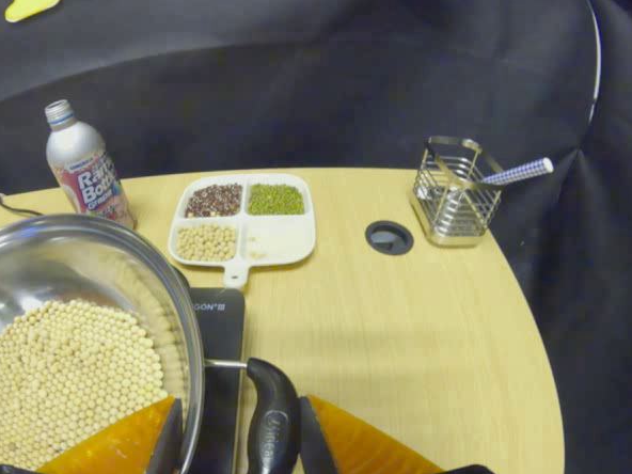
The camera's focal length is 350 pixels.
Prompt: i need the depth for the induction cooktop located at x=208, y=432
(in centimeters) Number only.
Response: 17.1

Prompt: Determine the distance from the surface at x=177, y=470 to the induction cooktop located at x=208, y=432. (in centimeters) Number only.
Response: 9.8

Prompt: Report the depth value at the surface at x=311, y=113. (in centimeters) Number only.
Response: 52.0

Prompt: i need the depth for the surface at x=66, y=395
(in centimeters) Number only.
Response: 15.0

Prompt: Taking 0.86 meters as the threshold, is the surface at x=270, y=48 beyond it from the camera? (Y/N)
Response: N

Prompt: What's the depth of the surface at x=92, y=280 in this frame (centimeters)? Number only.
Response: 19.8

